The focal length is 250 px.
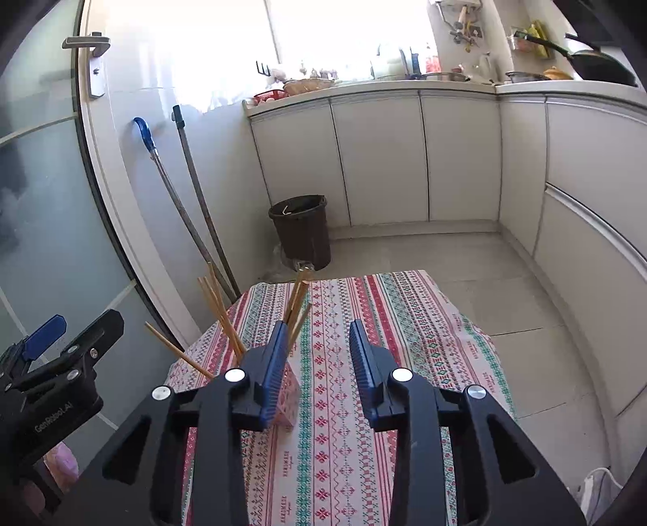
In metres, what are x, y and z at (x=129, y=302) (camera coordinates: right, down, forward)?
(-0.373, 0.069, 0.382)

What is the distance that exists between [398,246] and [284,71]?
1376 millimetres

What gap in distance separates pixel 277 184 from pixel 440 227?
2.862 ft

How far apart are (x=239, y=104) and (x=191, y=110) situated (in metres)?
0.38

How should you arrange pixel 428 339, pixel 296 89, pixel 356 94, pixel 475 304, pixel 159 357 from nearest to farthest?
pixel 428 339, pixel 159 357, pixel 475 304, pixel 356 94, pixel 296 89

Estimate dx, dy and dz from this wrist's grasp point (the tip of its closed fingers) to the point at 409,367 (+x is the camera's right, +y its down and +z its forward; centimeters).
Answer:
(14.3, 12.4, 23.0)

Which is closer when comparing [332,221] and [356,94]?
[356,94]

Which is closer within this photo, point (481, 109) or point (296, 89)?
point (481, 109)

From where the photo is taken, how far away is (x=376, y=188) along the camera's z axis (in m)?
1.13

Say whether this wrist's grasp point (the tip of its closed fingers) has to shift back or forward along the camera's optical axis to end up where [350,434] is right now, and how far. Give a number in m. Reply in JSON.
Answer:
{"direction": "forward", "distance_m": 0.157}

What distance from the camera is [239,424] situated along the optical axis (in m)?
0.06

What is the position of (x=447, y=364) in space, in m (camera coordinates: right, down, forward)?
(0.209, 0.157, 0.344)

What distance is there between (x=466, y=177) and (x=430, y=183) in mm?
190

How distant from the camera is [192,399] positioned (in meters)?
0.07

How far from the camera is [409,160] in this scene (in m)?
1.02

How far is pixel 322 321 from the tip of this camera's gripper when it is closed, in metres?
0.36

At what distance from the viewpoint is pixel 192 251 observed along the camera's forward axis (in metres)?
0.70

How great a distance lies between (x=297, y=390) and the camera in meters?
0.34

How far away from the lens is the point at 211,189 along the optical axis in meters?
0.81

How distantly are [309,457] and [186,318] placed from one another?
432 millimetres

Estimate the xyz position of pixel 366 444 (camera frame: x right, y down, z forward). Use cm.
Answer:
(6.4, 23.7, 26.9)

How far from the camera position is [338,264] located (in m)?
1.17

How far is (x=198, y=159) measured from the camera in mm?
733

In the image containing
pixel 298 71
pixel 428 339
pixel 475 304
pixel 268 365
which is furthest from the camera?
pixel 298 71

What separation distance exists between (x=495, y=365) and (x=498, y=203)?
1.06 meters

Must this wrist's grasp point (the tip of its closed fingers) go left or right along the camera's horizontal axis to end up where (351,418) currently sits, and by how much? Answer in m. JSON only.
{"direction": "right", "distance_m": 0.045}
